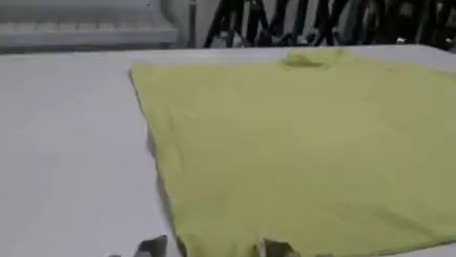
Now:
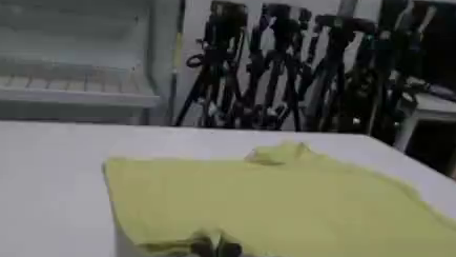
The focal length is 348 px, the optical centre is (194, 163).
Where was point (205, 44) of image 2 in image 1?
out of view
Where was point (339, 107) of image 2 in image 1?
[379, 29]
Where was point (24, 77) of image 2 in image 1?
[32, 22]
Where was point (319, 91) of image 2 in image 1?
[357, 9]
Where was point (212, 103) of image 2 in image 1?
[236, 34]
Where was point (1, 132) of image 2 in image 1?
[6, 64]
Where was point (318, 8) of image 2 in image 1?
out of view
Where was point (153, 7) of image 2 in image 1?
out of view
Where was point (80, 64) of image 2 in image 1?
[90, 6]
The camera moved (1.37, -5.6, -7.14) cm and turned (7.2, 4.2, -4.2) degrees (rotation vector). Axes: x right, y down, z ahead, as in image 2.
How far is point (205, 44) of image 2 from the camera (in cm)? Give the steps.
Match in image 1: out of view, so can't triangulate
Depth ≈ 137.5 cm
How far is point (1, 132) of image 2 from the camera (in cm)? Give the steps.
Match in image 1: (6, 64)
Lens distortion: small
Without the rotation = (6, 64) rotated by (-7.2, -4.2, 4.2) degrees = (-16, 92)
Disparity in y = 92 − 132 = -40 px
Pixels from centre = 92 − 163 = -71 px
Depth = (focal length × move down − pixels from centre × move ahead) ÷ disparity = (348 × (-5.6) − (-71) × (-7.14)) ÷ (-40) = (-1948.8 − 506.94) ÷ (-40) = -2455.74 ÷ (-40) = 61.4 cm
